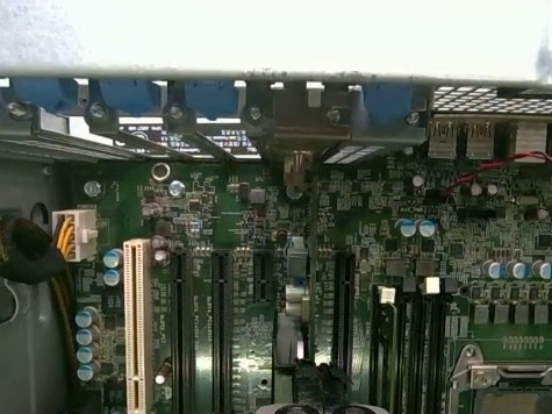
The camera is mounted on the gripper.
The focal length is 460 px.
What's the 3D distance the surface at (165,214) to the surface at (151,272)?
Answer:
30 millimeters
Determine the distance from the surface at (399,273) to the surface at (127,44).
Answer:
182 millimeters
is the surface at (399,273) behind the surface at (127,44) depth-wise
Return a boolean.
Answer:
True
